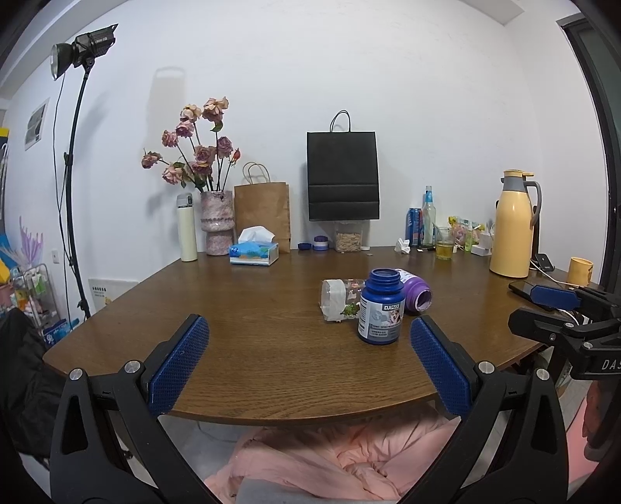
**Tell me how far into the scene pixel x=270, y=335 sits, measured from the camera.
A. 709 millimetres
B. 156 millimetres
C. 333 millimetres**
C

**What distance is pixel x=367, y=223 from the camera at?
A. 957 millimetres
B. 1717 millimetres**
A

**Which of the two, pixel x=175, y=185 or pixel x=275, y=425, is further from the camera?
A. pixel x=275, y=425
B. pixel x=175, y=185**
B

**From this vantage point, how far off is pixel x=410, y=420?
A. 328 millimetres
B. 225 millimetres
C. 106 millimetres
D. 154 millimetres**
A

